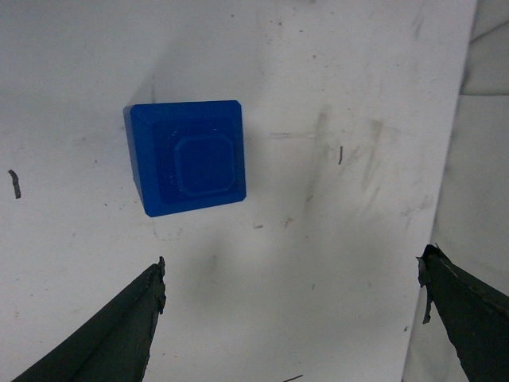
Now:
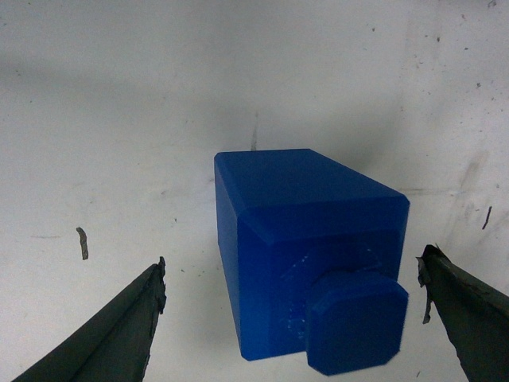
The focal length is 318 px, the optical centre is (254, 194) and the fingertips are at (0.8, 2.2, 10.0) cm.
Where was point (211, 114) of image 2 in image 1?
[116, 76]
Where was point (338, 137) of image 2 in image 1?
[218, 93]
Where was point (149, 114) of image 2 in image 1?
[66, 75]
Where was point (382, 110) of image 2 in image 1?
[248, 73]
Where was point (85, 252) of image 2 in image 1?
[18, 192]
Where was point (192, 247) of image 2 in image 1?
[112, 184]
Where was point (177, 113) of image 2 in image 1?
[89, 75]
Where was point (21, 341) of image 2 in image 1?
out of view
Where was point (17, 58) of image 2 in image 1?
out of view
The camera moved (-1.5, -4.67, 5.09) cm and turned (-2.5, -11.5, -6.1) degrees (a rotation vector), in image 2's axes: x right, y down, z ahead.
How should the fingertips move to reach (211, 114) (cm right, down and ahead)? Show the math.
Same point in image 1: (116, 76)
Lens distortion: small
With the camera's turn undone = (116, 76) rotated by (2.5, 11.5, 6.1) degrees = (198, 57)
Shift in y = 57 - 114 = -57 px
Pixels from centre = 57 - 194 = -137 px
Depth = (focal length * move down - pixels from centre * move ahead) / shift = (318 * (-4.67) - (-137) * 5.09) / (-57) = (-1485.06 - (-697.33)) / (-57) = -787.73 / (-57) = 13.8 cm
Right of the camera = (x - centre x) * depth / focal length = (211 - 254) * 13.8 / 318 = -1.9 cm
Down from the camera = (y - centre y) * depth / focal length = (114 - 194) * 13.8 / 318 = -3.5 cm
From the fingertips = (right, down, depth) - fingertips = (-1.9, -3.5, 13.8) - (0.8, 2.2, 10.0) = (-2.7, -5.7, 3.8) cm
Between the fingers? no
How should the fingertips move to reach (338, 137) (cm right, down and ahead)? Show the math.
Same point in image 1: (218, 93)
Lens distortion: small
With the camera's turn undone = (218, 93) rotated by (2.5, 11.5, 6.1) degrees = (294, 77)
Shift in y = 77 - 137 = -60 px
Pixels from centre = 77 - 194 = -117 px
Depth = (focal length * move down - pixels from centre * move ahead) / shift = (318 * (-4.67) - (-117) * 5.09) / (-60) = (-1485.06 - (-595.53)) / (-60) = -889.53 / (-60) = 14.8 cm
Right of the camera = (x - centre x) * depth / focal length = (338 - 254) * 14.8 / 318 = 3.9 cm
Down from the camera = (y - centre y) * depth / focal length = (137 - 194) * 14.8 / 318 = -2.7 cm
From the fingertips = (right, down, depth) - fingertips = (3.9, -2.7, 14.8) - (0.8, 2.2, 10.0) = (3.1, -4.9, 4.8) cm
Between the fingers? no
